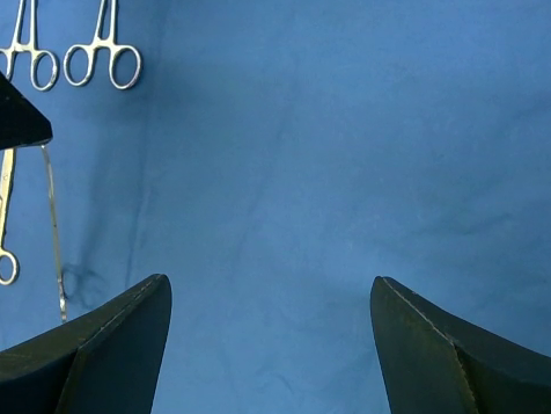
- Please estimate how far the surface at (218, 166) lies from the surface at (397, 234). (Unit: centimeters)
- approx 12.3 centimeters
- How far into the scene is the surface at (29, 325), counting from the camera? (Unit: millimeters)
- The surface at (29, 325) sits about 369 millimeters away.
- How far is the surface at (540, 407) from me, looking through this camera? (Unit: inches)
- Close to 2.1 inches.
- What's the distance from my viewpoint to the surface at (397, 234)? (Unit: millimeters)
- The depth is 262 millimeters.
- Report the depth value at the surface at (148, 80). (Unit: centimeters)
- 32.1 centimeters.
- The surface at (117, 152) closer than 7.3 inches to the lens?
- No
